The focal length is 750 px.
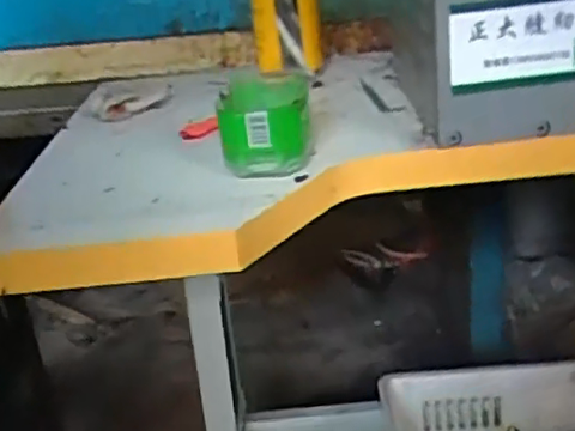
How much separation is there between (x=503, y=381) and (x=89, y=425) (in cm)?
81.5

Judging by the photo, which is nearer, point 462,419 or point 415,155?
point 415,155

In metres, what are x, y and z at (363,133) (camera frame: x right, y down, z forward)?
(0.081, -0.087, 0.796)

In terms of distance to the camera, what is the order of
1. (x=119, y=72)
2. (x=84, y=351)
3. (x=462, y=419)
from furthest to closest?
(x=84, y=351)
(x=119, y=72)
(x=462, y=419)

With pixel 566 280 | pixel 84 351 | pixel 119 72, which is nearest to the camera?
pixel 119 72

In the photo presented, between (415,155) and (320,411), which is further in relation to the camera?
(320,411)

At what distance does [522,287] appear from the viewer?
1793 millimetres

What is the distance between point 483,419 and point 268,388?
661 mm

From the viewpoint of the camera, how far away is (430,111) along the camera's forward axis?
2.565ft

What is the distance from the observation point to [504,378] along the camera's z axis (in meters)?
1.10

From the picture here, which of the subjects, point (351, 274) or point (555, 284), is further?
point (351, 274)

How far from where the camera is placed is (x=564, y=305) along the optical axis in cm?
175.1

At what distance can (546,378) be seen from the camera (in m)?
1.10

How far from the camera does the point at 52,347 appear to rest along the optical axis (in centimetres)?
197.9

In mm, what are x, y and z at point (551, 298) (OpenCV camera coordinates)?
(624, 197, 1780)

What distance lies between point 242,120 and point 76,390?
3.264 feet

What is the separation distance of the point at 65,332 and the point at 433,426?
115.0 cm

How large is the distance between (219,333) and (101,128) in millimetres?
306

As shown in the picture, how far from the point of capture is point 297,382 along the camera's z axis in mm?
1718

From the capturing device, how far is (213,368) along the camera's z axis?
3.337 feet

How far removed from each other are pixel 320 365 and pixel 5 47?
96.4 cm

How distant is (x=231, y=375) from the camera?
3.460 ft

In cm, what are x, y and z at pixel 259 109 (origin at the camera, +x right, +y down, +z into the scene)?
(-2.5, -9.3, 65.6)
